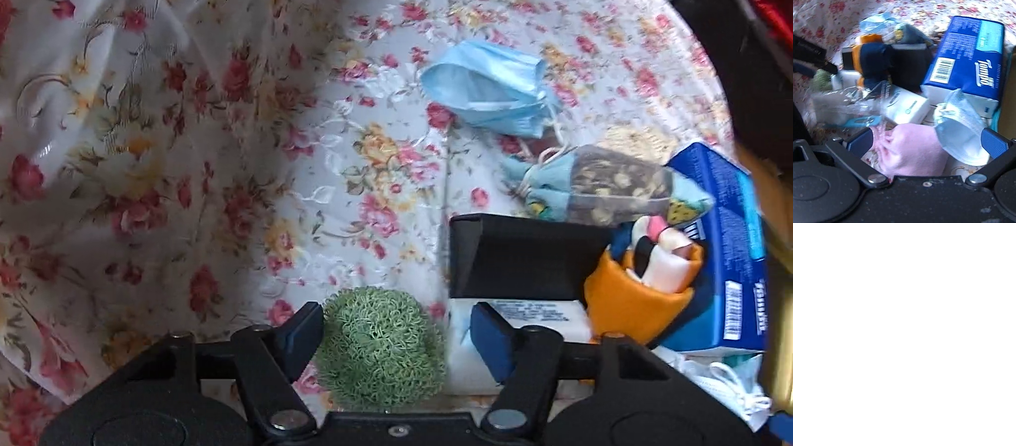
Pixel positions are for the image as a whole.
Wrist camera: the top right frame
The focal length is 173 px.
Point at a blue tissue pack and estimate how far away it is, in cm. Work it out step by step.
Pixel: (967, 60)
Endpoints: (935, 56), (1001, 72)
Apparent span = sqrt((1001 - 935)**2 + (72 - 56)**2) = 68 px
Actual span ~ 8.9 cm
Depth = focal length * actual span / apparent span = 173 * 8.9 / 68 = 22.6 cm
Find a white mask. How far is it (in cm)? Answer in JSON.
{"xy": [960, 133], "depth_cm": 17.2}
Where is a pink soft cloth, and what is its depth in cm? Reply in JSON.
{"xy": [912, 154], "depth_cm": 17.4}
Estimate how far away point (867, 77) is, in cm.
22.5
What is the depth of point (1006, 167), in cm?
6.2
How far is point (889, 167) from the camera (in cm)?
17.3
